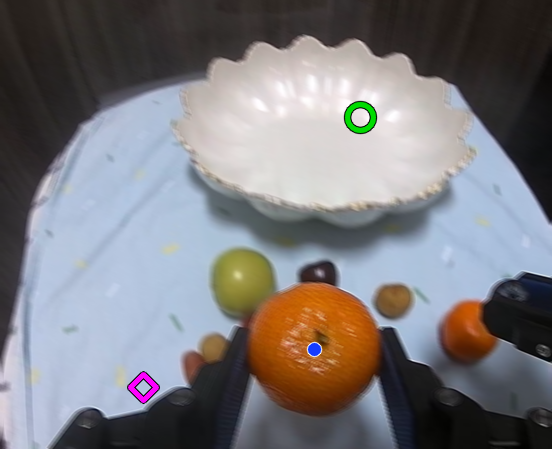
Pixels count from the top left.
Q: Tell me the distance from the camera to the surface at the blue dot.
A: 9.3 centimetres
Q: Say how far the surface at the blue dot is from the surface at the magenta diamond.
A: 17.7 centimetres
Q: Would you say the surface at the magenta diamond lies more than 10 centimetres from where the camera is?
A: yes
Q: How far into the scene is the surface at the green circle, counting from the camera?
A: 37.3 centimetres
